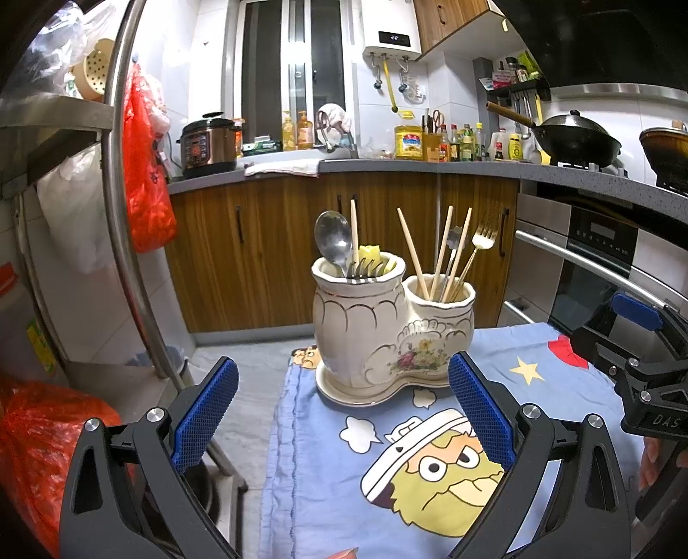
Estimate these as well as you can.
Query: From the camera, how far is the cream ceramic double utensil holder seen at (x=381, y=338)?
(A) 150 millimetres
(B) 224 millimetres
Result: (B)
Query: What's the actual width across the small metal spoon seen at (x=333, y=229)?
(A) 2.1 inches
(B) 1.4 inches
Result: (B)
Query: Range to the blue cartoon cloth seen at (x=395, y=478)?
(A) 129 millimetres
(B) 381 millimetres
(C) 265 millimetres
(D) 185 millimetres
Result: (D)
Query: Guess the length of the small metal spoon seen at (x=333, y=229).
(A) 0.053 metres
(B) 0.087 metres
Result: (A)
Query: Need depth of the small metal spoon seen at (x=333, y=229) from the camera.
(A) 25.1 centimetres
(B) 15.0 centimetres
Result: (A)
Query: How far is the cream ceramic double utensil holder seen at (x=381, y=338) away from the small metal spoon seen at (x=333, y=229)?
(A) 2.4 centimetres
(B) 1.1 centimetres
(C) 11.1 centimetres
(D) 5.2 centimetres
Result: (C)
